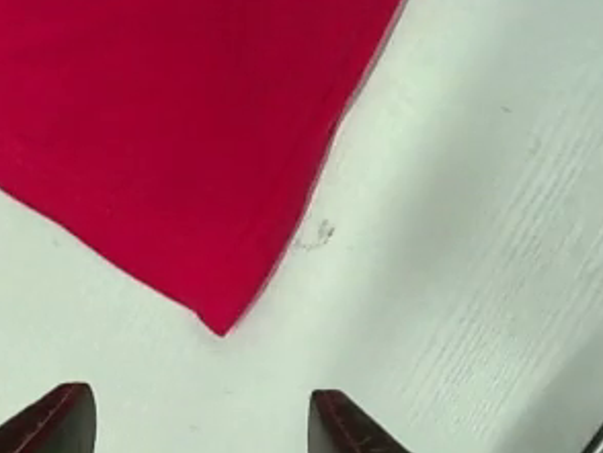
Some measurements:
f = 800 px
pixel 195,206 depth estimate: 340 millimetres
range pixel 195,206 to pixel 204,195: 6 millimetres
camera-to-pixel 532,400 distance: 335 millimetres
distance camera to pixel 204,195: 338 millimetres
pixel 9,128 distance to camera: 345 millimetres
